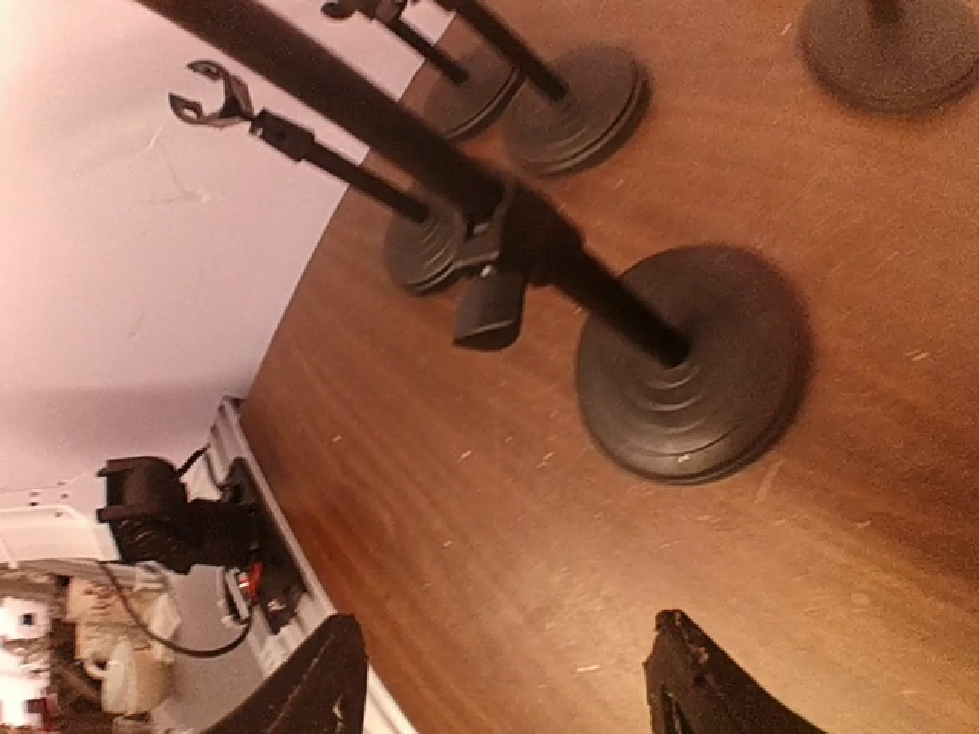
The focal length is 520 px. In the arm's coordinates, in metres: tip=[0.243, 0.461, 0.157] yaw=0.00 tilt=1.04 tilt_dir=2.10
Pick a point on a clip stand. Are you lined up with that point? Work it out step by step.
Clip stand: at (898, 57)
Going straight down, the gripper lands at: (724, 595)
Error right in the image ≈ 0.159 m
Error up in the image ≈ 0.218 m
Image right, in the arm's axes = (cos(yaw), sin(yaw)) = (cos(0.00), sin(0.00)) = (1.000, 0.000)
Image up, in the arm's axes = (-sin(yaw), cos(yaw)) = (0.000, 1.000)
Move = error right × image right + error up × image up = 0.159 × (1.000, 0.000) + 0.218 × (0.000, 1.000) = (0.159, 0.218) m
New position = tip + move = (0.243, 0.461) + (0.159, 0.218) = (0.402, 0.679) m
Distance to move = √(0.159² + 0.218²) = 0.270 m
Lined up (within 0.02 m)? 0.270 ≥ 0.02, so no
